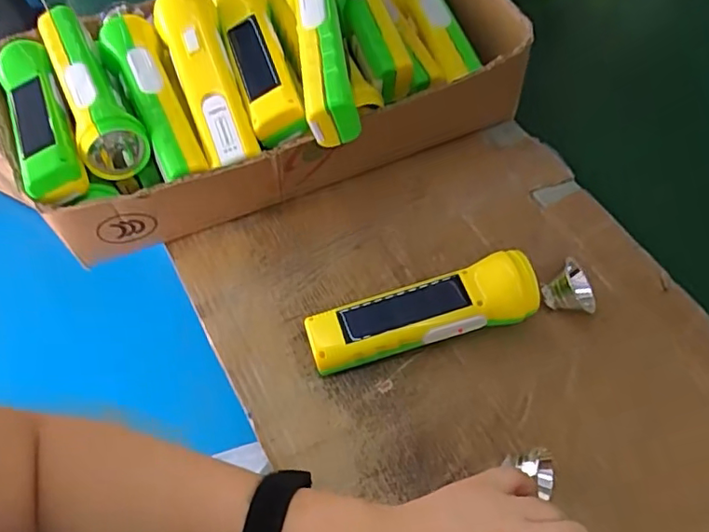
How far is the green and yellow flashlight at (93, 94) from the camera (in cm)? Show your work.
Edge pixels: (53, 8), (128, 180)
Real size ≈ 15.5 cm
Size in the image = √((128 − 53)² + (180 − 8)²) = 188 px
Focal length ≈ 560 px
Depth = focal length × real size ÷ size in the image = 560 × 15.5 ÷ 188 = 46.2 cm
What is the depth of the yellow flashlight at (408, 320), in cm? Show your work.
Edge pixels: (311, 352), (537, 278)
Real size ≈ 17.4 cm
Size in the image = √((537 − 311)² + (352 − 278)²) = 238 px
Depth = focal length × real size ÷ size in the image = 560 × 17.4 ÷ 238 = 40.9 cm
